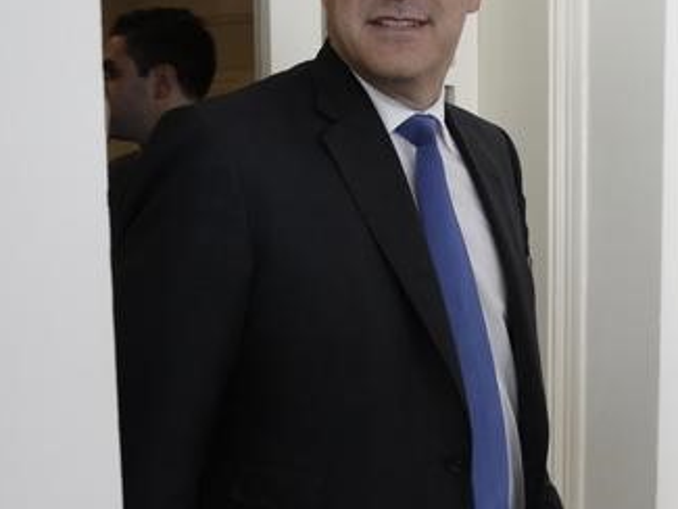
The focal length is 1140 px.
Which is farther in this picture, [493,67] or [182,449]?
[493,67]

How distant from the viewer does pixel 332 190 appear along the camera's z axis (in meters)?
1.50

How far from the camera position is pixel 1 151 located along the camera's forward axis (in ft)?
3.05

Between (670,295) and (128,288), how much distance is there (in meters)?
1.67

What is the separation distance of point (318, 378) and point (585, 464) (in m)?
1.50

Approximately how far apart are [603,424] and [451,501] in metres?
1.30

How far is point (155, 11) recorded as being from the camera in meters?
2.59

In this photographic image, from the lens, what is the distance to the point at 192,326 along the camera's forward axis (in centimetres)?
137

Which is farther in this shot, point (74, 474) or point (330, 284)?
point (330, 284)

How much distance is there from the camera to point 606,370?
272 cm

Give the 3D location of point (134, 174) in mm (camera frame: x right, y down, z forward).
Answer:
(-258, -101, 1490)

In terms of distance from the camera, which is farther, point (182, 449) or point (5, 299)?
point (182, 449)

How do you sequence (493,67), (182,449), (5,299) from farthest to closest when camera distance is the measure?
(493,67) > (182,449) > (5,299)

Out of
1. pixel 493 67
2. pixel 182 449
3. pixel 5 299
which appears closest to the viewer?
pixel 5 299

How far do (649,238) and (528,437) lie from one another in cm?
102

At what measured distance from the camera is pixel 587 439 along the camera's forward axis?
9.01 feet

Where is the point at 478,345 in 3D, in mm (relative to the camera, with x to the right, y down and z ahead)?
(198, 129, 1599)

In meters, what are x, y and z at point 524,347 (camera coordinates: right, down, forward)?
(0.29, 0.14, 1.74)

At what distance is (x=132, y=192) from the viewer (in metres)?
1.48

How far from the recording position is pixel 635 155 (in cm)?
263

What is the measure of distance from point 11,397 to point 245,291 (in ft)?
1.65

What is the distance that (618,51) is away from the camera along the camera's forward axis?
8.64 feet

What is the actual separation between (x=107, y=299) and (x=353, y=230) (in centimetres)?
51
